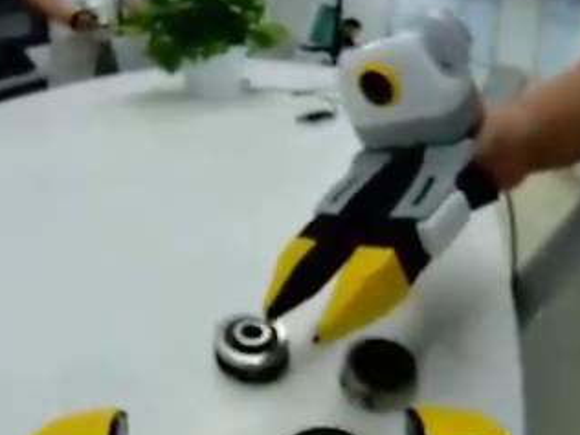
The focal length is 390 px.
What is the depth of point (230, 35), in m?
0.764
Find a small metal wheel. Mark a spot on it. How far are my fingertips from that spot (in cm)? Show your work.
Where the fingertips would meet: at (270, 415), depth ≈ 11.6 cm
Small metal wheel: at (250, 342), depth ≈ 20.5 cm
Forward = object depth − fingertip depth = 20.5 − 11.6 = 8.9 cm
Right of the fingertips ≈ -0.8 cm
Down from the fingertips ≈ 0.0 cm
Straight-line distance = √(forward² + right² + down²) = √(8.9² + (-0.8)² + 0.0²) = 8.9 cm
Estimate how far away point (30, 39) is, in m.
2.199
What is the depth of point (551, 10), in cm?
337.1
